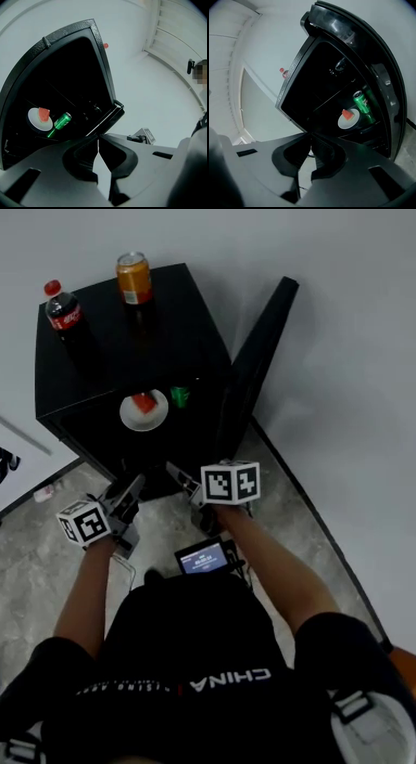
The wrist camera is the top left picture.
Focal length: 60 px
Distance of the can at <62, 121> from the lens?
About 0.321 m.

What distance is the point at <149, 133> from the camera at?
About 0.199 m.

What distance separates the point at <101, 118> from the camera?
About 0.329 m.

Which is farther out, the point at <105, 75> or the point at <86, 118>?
The point at <86, 118>.

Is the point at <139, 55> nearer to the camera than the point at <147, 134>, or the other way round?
The point at <147, 134>.

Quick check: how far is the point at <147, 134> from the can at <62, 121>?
About 0.436 m.

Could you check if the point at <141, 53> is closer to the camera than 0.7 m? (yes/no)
No.

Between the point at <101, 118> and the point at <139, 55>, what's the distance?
About 1.610 m.

